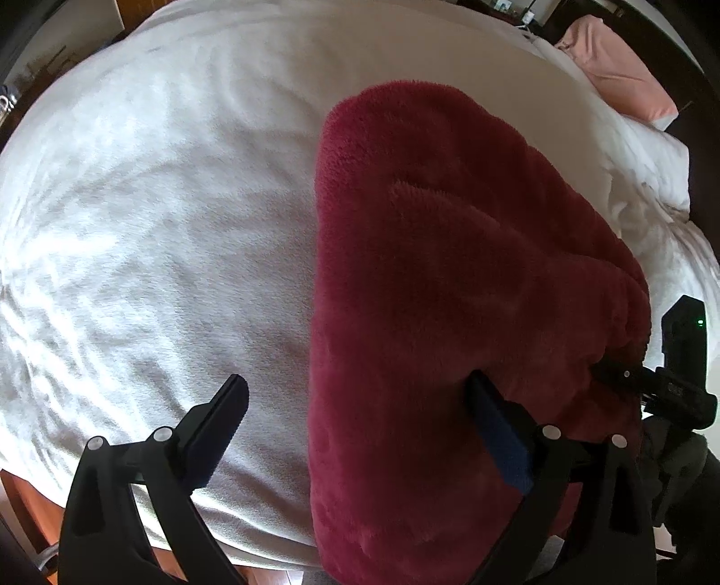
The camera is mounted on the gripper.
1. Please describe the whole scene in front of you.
I'm looking down at a bed with a wrinkled white cover, on which a folded, plush dark red fabric is spread. Black gripper fingers are at the bottom of the view, and another black gripper device is at the right edge of the fabric. A pink pillow sits in the upper right, and a bit of reddish-brown floor shows at the lower left.
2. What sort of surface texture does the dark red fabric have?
It looks soft and fuzzy, like plush or fleece.
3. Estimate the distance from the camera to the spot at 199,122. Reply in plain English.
18.1 centimetres.
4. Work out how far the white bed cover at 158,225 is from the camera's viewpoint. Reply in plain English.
Approximately 17.6 centimetres.
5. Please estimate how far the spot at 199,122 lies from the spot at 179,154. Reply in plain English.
It's about 3.4 centimetres.
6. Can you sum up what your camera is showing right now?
A folded dark red fleecy fabric lies on a bed with a white cover, with black gripper parts reaching in from the bottom and right.
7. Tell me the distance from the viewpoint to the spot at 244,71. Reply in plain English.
18.6 centimetres.
